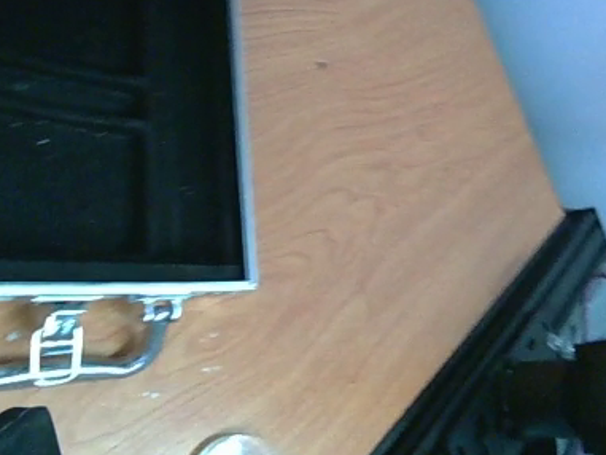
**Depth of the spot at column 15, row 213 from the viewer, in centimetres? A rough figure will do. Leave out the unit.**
29

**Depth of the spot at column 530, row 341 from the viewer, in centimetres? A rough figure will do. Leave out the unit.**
57

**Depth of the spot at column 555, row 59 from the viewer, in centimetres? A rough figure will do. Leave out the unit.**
69

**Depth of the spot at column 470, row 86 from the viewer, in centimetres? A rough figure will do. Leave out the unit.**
61

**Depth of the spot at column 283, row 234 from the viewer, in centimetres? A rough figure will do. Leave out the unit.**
41

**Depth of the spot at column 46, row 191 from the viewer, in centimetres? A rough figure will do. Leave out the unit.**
30

